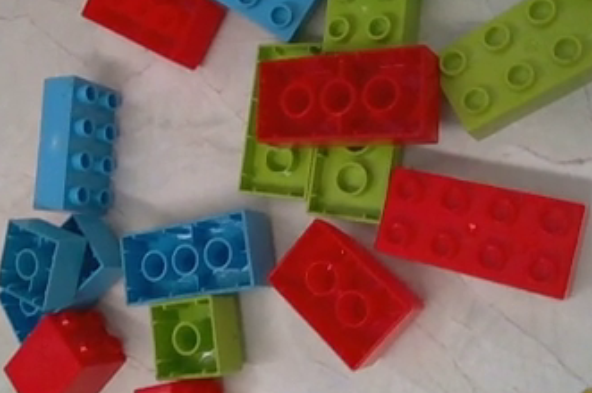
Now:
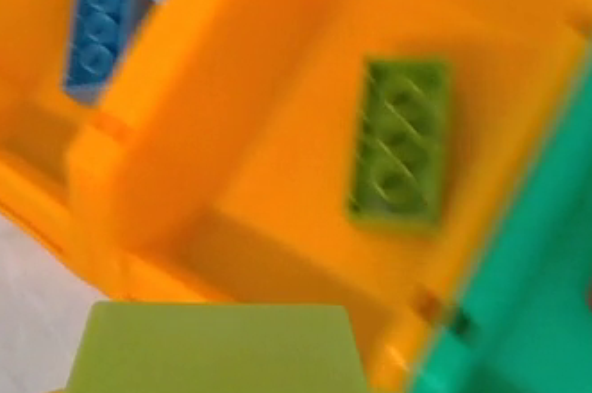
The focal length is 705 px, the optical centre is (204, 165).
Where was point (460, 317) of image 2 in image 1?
out of view
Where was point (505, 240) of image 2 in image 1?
out of view
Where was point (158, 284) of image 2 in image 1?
out of view
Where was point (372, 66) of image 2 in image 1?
out of view
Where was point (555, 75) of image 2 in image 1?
out of view
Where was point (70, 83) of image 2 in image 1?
out of view
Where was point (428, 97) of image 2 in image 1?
out of view
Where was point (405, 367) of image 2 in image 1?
out of view
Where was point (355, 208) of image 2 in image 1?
out of view
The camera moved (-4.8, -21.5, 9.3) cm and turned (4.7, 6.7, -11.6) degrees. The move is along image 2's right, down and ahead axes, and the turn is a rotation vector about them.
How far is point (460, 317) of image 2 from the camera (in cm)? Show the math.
In image 1: out of view, so can't triangulate
Estimated depth ≈ 17.8 cm
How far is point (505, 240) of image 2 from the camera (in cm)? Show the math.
In image 1: out of view, so can't triangulate
Estimated depth ≈ 17.9 cm
